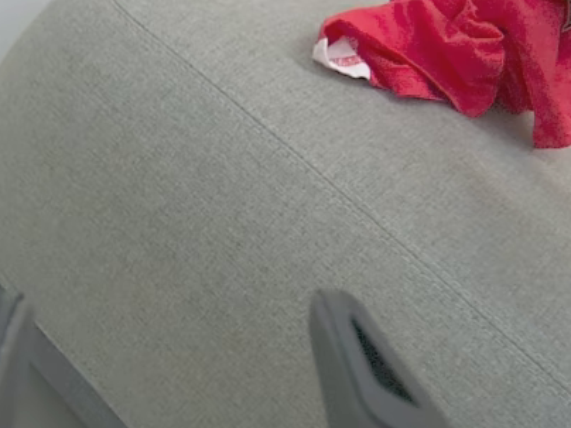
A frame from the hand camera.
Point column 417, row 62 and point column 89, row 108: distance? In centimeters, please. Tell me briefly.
~20 centimetres

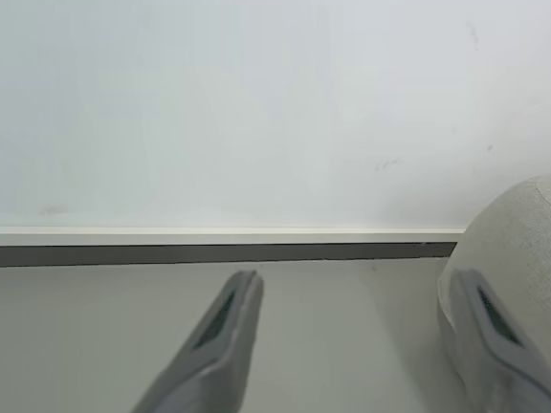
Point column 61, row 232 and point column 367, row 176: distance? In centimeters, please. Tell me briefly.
~47 centimetres

